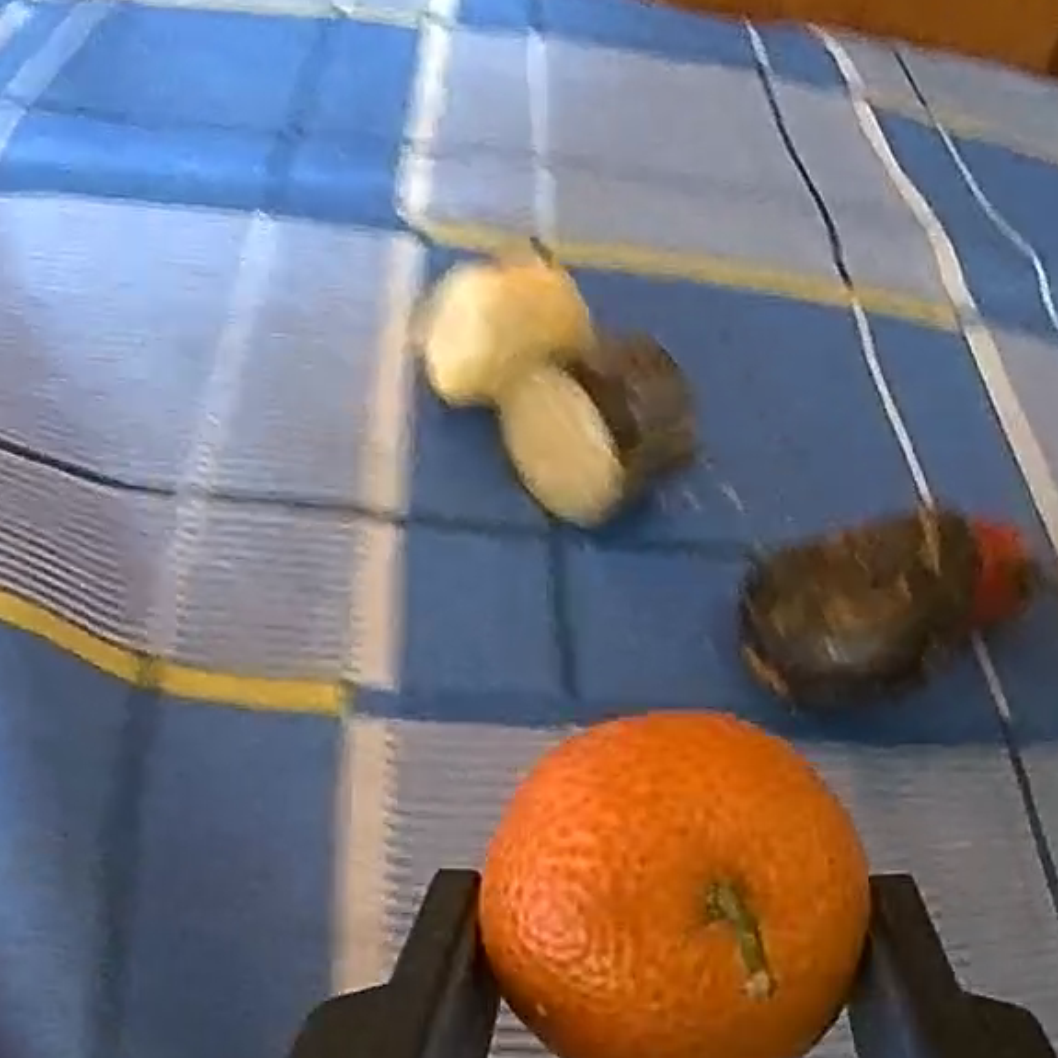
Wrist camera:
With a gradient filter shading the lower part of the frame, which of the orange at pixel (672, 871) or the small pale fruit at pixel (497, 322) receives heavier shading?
the orange
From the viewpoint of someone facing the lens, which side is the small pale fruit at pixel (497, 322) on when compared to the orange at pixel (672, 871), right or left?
right
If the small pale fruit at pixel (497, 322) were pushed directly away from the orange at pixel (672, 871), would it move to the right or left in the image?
left
